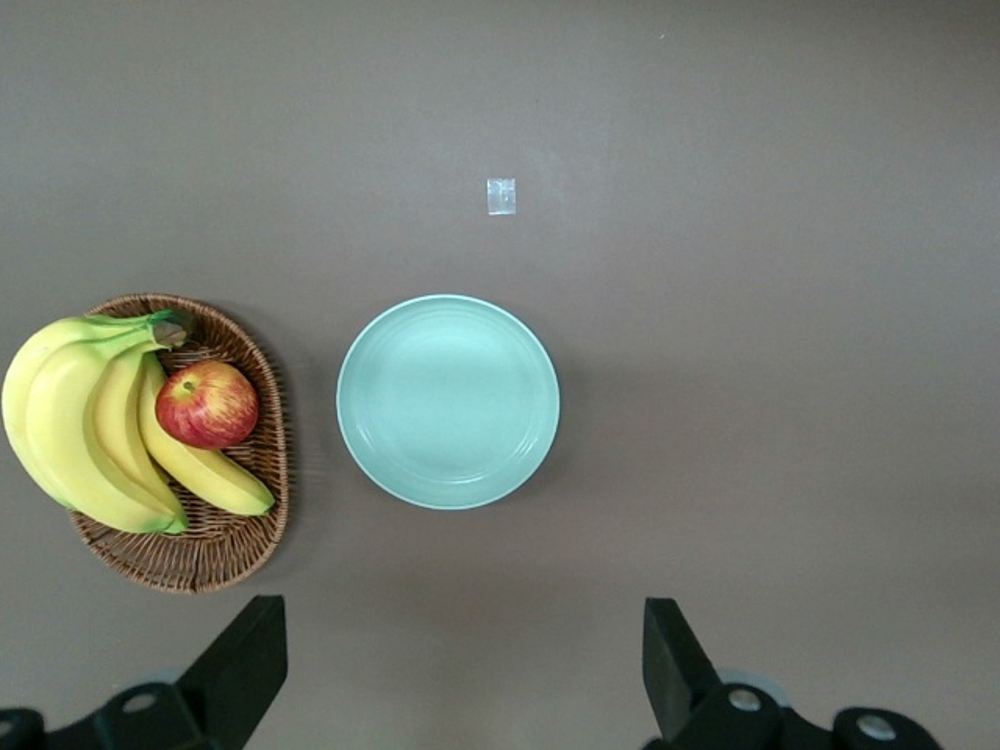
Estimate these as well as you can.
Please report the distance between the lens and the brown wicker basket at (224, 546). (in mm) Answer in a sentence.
From the lens, the brown wicker basket at (224, 546) is about 578 mm away.
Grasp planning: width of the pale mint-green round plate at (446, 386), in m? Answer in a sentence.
The pale mint-green round plate at (446, 386) measures 0.198 m across.
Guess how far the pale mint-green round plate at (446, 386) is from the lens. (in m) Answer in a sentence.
From the viewpoint of this photo, the pale mint-green round plate at (446, 386) is 0.558 m away.
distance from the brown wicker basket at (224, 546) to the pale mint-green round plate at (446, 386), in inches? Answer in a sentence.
The actual distance between the brown wicker basket at (224, 546) and the pale mint-green round plate at (446, 386) is close to 10.4 in.
